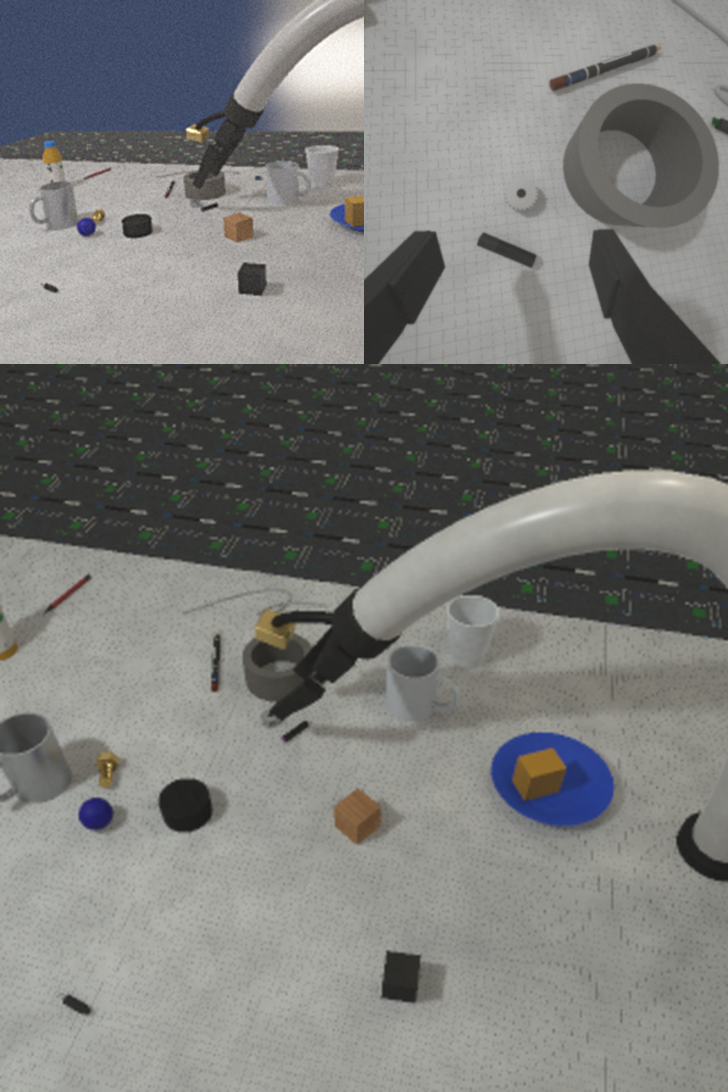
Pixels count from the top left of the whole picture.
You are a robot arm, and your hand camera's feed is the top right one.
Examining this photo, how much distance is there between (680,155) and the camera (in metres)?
0.151

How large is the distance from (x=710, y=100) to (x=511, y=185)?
23.0 cm

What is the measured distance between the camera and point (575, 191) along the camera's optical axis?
0.151m

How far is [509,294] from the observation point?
0.143 m

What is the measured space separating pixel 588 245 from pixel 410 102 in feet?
0.623

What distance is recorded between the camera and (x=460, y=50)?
0.583 feet

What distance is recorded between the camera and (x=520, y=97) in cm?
17.6

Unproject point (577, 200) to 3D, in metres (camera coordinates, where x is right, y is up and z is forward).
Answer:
(0.026, -0.015, 0.156)

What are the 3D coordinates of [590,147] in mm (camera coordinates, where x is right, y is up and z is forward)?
(29, 22, 122)

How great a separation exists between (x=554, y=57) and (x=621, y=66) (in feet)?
0.221

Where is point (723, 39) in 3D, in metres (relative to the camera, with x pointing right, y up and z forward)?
(0.208, 0.166, 0.222)

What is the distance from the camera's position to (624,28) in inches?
8.22

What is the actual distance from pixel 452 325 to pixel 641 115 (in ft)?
0.691

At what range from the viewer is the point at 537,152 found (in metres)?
0.168

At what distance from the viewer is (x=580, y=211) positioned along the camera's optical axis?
0.533 feet

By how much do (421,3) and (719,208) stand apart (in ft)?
1.123

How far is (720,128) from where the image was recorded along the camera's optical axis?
7.56 inches
